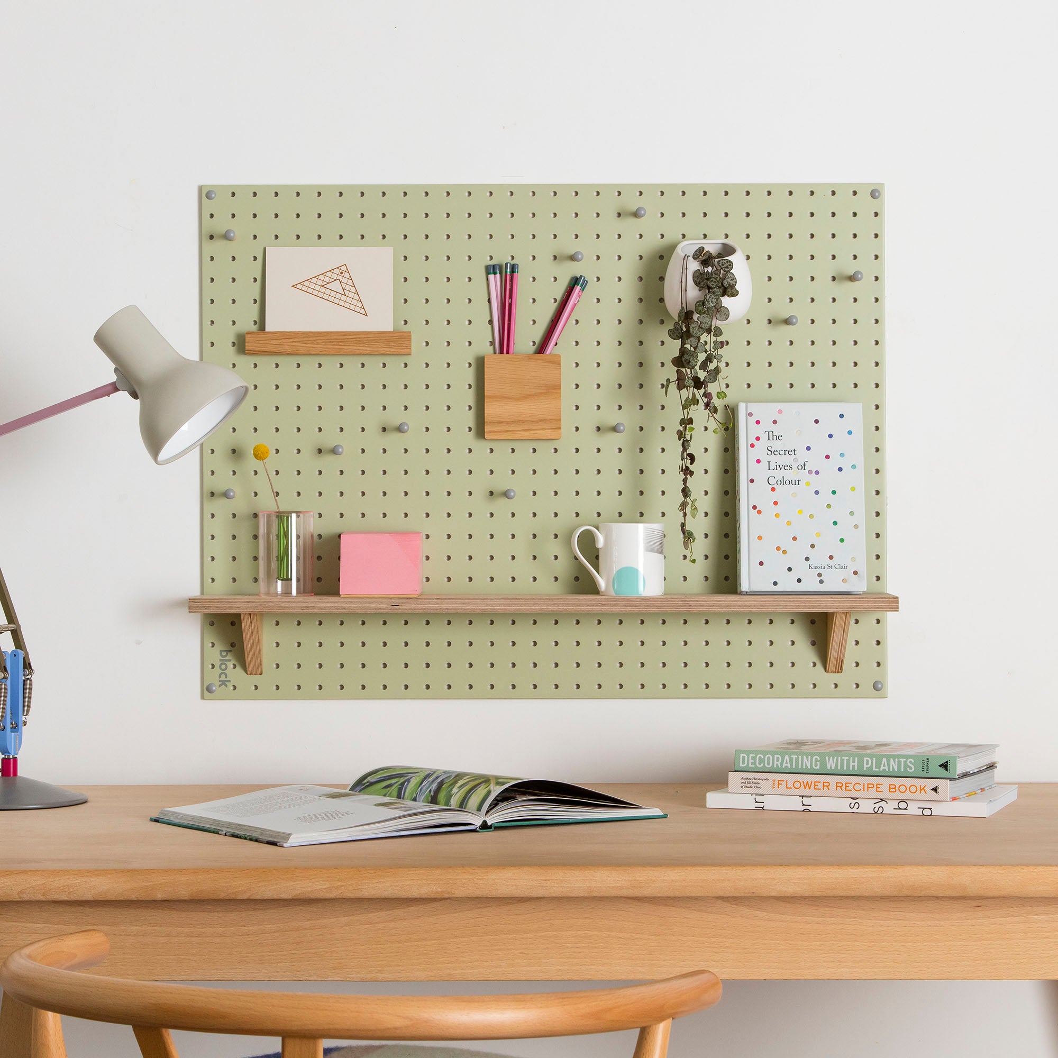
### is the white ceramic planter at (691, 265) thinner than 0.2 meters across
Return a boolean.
true

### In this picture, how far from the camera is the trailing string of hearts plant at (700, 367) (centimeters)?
around 167.6 centimeters

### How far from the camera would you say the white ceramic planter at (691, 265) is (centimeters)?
around 167.3 centimeters

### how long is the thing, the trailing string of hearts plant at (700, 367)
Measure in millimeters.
around 337 millimeters

